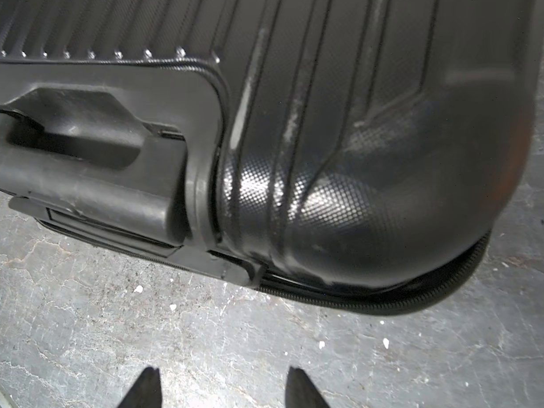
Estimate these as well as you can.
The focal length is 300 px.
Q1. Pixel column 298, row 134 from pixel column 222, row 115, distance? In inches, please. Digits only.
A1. 1.3

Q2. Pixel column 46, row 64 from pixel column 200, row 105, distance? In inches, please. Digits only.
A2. 4.4

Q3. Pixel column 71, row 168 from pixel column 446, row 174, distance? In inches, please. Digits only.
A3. 6.3

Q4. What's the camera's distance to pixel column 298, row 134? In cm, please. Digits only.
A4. 10.8

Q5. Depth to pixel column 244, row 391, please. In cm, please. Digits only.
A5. 27.0

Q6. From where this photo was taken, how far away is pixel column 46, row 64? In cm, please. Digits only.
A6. 15.6

